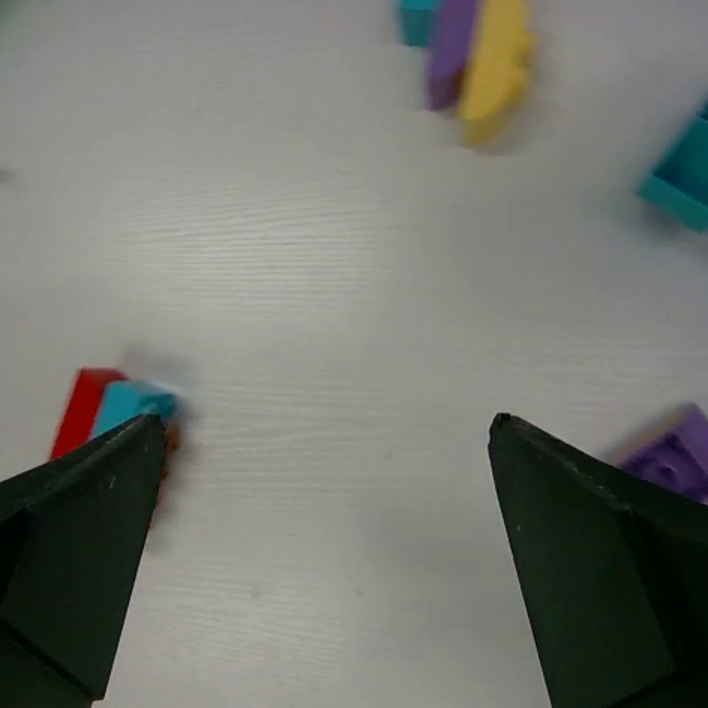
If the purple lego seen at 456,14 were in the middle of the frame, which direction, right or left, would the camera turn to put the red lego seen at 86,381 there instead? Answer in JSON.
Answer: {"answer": "left"}
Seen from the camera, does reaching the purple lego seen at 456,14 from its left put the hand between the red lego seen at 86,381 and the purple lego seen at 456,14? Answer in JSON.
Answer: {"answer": "yes"}
